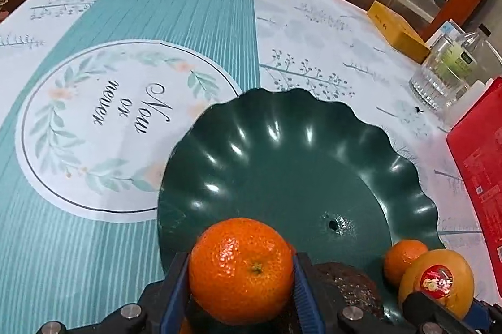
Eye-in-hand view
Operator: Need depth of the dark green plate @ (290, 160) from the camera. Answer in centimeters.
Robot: roughly 21.7 cm
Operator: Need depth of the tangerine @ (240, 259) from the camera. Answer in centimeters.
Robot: roughly 10.0 cm
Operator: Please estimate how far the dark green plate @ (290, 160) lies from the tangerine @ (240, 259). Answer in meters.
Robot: roughly 0.134 m
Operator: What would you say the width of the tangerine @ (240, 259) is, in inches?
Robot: roughly 1.6 in
